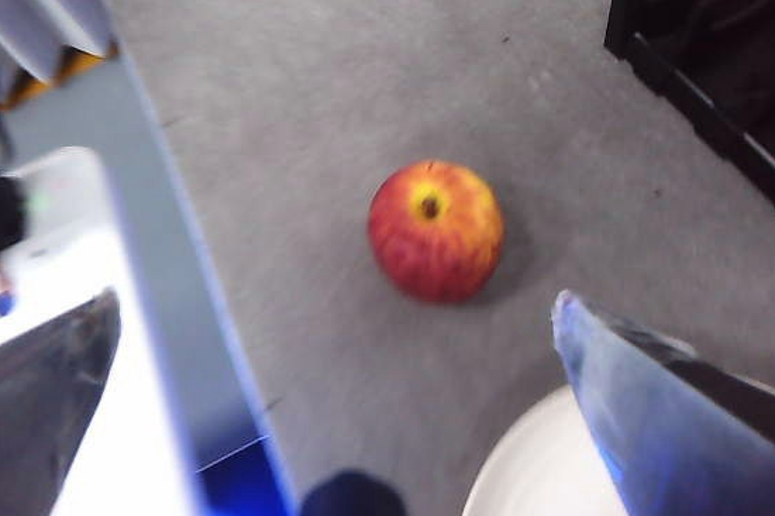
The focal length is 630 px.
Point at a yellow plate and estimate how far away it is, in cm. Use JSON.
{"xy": [529, 477], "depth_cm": 30.3}
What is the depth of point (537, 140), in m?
0.40
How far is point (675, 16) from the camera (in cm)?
38.8
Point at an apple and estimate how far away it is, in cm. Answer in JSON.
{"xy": [437, 229], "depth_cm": 31.2}
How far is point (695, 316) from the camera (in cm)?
32.8
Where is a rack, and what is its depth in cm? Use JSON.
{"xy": [712, 62], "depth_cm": 37.7}
